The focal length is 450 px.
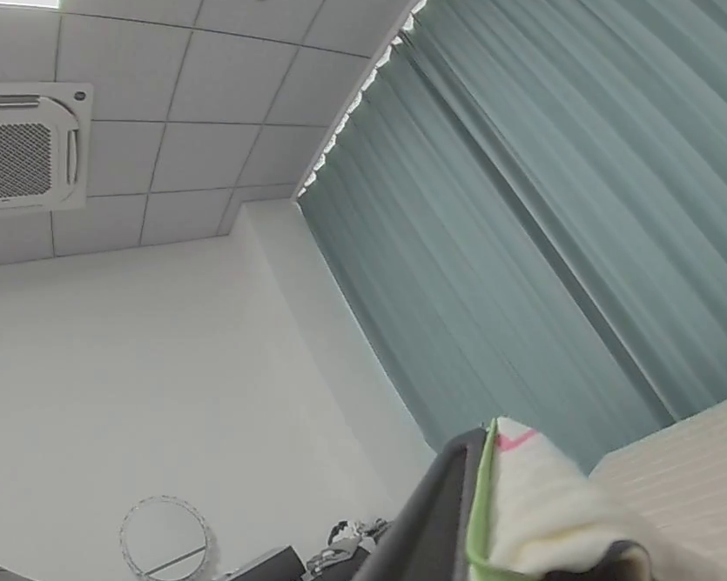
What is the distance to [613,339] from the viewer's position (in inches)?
72.72

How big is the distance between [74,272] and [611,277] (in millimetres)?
3270

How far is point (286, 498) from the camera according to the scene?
2844 millimetres

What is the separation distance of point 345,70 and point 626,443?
8.567 ft

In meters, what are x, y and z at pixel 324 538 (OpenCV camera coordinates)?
(-0.299, 1.559, 2.791)

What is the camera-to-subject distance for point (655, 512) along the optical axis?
101.3 centimetres

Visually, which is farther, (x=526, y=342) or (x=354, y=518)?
(x=354, y=518)

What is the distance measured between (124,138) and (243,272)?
143.9cm

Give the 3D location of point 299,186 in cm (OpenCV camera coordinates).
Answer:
(-51.5, -79.8, 355.0)

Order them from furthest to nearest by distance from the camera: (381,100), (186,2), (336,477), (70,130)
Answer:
(336,477) > (381,100) > (70,130) > (186,2)

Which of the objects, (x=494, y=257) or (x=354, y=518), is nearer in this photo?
(x=494, y=257)

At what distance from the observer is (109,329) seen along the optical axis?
290.7 cm

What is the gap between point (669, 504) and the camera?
3.271 ft

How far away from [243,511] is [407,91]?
268.8 cm

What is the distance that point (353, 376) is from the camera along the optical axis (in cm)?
306.5

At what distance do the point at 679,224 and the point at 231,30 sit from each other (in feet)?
7.399

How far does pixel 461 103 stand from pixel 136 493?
2826 mm

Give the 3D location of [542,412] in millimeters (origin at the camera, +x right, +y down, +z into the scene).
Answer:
(913, 674, 2258)

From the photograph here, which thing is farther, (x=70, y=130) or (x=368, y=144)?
(x=368, y=144)

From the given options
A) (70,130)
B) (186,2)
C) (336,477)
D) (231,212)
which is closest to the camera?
(186,2)

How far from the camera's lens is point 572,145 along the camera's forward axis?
1.774m

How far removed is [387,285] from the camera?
2.992 metres

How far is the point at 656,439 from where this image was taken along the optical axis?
1489mm
